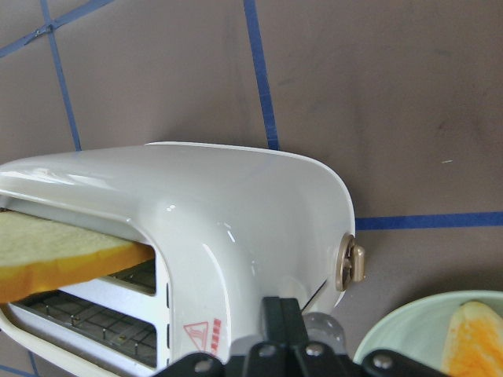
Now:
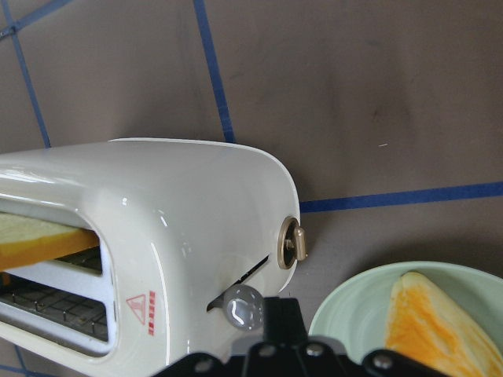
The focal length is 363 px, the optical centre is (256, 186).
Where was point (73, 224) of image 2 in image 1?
[125, 236]
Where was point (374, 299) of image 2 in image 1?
[427, 327]
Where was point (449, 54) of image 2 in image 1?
out of view
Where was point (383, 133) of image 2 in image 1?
[448, 149]
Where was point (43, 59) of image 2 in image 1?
[80, 58]
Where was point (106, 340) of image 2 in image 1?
[154, 366]
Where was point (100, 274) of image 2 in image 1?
[153, 293]
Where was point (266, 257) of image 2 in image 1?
[327, 277]
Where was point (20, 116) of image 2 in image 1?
[52, 116]
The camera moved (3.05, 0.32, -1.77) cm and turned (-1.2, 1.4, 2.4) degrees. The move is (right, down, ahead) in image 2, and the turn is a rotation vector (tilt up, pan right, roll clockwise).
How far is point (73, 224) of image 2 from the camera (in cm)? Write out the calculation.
In image 1: (125, 236)
Lens distortion: small
Corrected for the turn = (125, 236) rotated by (1.2, -1.4, -2.4) degrees = (117, 234)
Parallax in x = 117 − 73 = 44 px
Pixels from centre = 117 − 256 = -139 px
Depth = (focal length × move right − pixels from centre × move ahead) ÷ parallax = (363 × 3.05 − (-139) × (-1.77)) ÷ 44 = (1107.15 − 246.03) ÷ 44 = 861.12 ÷ 44 = 19.6 cm
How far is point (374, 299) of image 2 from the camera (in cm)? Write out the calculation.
In image 1: (427, 327)
Lens distortion: small
Corrected for the turn = (427, 327) rotated by (1.2, -1.4, -2.4) degrees = (420, 310)
Parallax in x = 420 − 374 = 46 px
Pixels from centre = 420 − 256 = 164 px
Depth = (focal length × move right − pixels from centre × move ahead) ÷ parallax = (363 × 3.05 − 164 × (-1.77)) ÷ 46 = (1107.15 − (-290.28)) ÷ 46 = 1397.43 ÷ 46 = 30.4 cm
